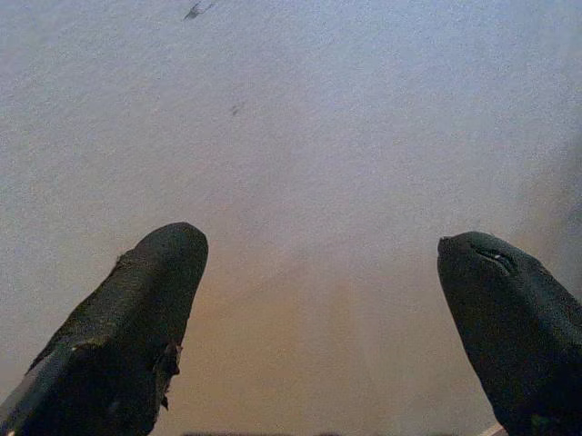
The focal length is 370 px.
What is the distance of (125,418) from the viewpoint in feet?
0.208

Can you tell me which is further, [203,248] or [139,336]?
[203,248]

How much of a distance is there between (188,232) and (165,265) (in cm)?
1.9

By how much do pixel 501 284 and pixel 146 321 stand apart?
0.225 feet

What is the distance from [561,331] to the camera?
6.2 centimetres

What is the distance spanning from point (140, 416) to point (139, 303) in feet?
0.069

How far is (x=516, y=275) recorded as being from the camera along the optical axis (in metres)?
0.074

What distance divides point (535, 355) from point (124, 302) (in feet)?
0.237

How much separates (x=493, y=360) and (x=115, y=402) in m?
0.072

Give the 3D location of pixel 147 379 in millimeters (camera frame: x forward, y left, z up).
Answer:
(68, 26, -29)

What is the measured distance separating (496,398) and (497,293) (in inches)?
0.85

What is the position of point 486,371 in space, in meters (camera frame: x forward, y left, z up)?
(0.080, -0.041, -0.032)

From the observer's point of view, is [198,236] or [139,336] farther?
[198,236]

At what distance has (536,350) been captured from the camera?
65mm

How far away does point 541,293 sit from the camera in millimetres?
69

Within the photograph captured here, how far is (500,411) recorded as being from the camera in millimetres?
75

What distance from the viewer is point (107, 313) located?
0.206 feet

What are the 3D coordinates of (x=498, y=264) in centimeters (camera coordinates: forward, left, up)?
(7.8, -4.3, -0.9)

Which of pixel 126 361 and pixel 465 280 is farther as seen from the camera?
pixel 465 280

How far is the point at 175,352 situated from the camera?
79mm

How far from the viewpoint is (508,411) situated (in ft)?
0.237
